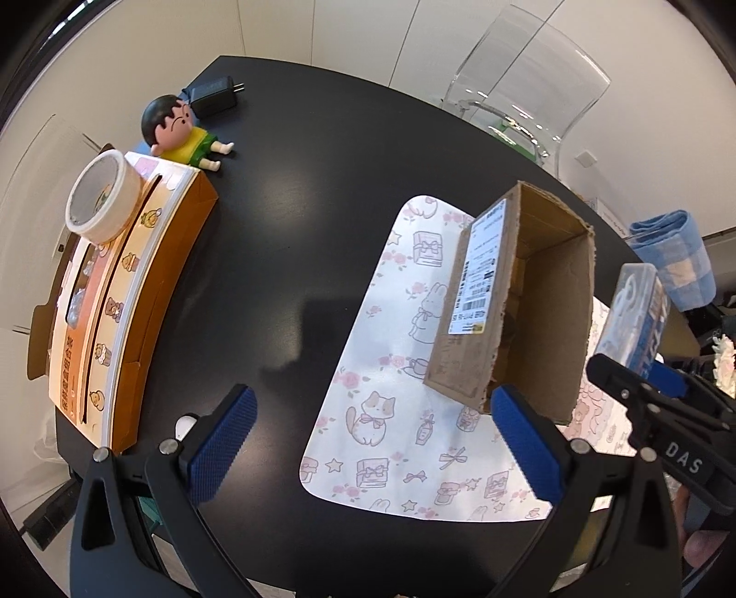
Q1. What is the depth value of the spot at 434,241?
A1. 32.5 centimetres.

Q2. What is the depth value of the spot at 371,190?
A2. 32.1 centimetres.

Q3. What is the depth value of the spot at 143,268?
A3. 20.0 centimetres.

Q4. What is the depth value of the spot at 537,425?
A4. 7.7 centimetres.

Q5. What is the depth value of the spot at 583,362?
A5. 19.4 centimetres.

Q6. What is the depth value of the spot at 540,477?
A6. 6.5 centimetres.

